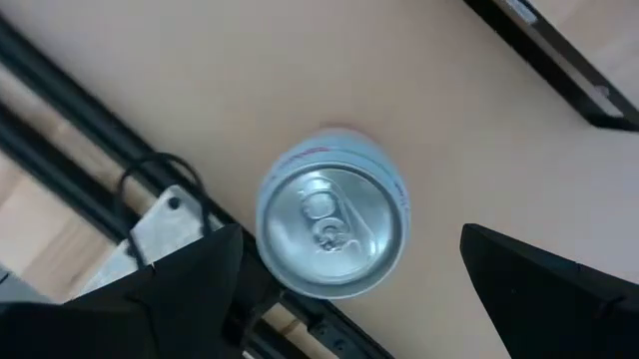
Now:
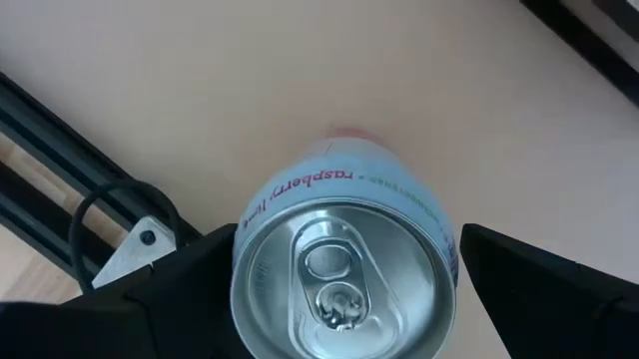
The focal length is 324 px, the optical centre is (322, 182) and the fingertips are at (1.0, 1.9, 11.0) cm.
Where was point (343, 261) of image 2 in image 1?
[331, 205]
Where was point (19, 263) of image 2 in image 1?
[55, 227]
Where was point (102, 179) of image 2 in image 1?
[137, 151]
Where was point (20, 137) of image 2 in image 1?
[68, 112]
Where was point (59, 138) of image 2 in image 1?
[101, 115]
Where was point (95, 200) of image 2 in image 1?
[132, 172]
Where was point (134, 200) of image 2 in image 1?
[164, 171]
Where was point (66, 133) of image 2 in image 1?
[104, 110]
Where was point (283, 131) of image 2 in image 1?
[288, 121]
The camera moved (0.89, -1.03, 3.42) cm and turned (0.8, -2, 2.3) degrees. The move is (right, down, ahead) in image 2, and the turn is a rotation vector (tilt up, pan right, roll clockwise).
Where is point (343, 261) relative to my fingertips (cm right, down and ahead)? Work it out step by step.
In image 1: (331, 205)
Lens distortion: small
Corrected for the turn = (331, 205) rotated by (-0.8, 2, -2.3) degrees = (343, 209)
Disparity in y = 209 - 261 = -52 px
Pixels from centre = 209 - 182 = 27 px
Depth = (focal length * move down - pixels from centre * move ahead) / disparity = (324 * (-1.03) - 27 * 3.42) / (-52) = (-333.72 - 92.34) / (-52) = -426.06 / (-52) = 8.2 cm
Right of the camera = (x - centre x) * depth / focal length = (343 - 322) * 8.2 / 324 = 0.5 cm
Down from the camera = (y - centre y) * depth / focal length = (261 - 182) * 8.2 / 324 = 2.0 cm
Offset = (right, down, depth) - fingertips = (0.5, 2.0, 8.2) - (1.0, 1.9, 11.0) = (-0.5, 0.1, -2.8) cm
Between the fingers? maybe
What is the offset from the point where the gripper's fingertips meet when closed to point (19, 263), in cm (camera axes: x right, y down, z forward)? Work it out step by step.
In image 1: (55, 227)
Lens distortion: small
Corrected for the turn = (55, 227) rotated by (-0.8, 2, -2.3) degrees = (75, 241)
Disparity in x = 75 - 19 = 56 px
Pixels from centre = 75 - 322 = -247 px
Depth = (focal length * move right - pixels from centre * move ahead) / disparity = (324 * 0.89 - (-247) * 3.42) / 56 = (288.36 - (-844.74)) / 56 = 1133.1 / 56 = 20.2 cm
Right of the camera ~ -19.2 cm
Down from the camera ~ 5.1 cm
Offset = (right, down, depth) - fingertips = (-19.2, 5.1, 20.2) - (1.0, 1.9, 11.0) = (-20.2, 3.2, 9.2) cm
Between the fingers? no
